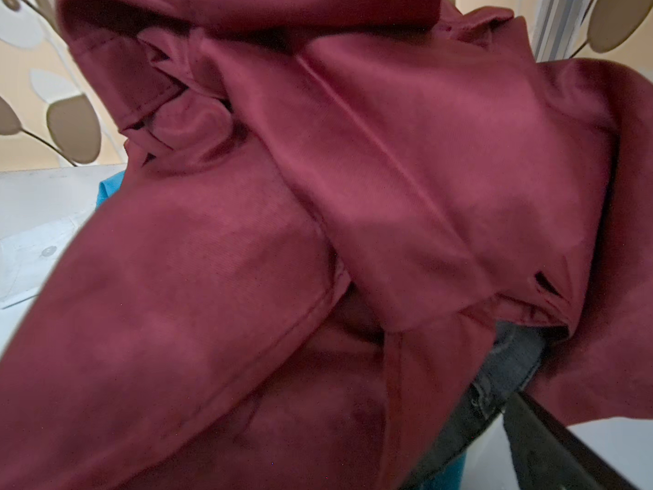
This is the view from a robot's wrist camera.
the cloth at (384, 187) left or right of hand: Right
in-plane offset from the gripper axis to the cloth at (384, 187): Right: 11 mm and up: 61 mm
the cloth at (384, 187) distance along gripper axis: 17 mm
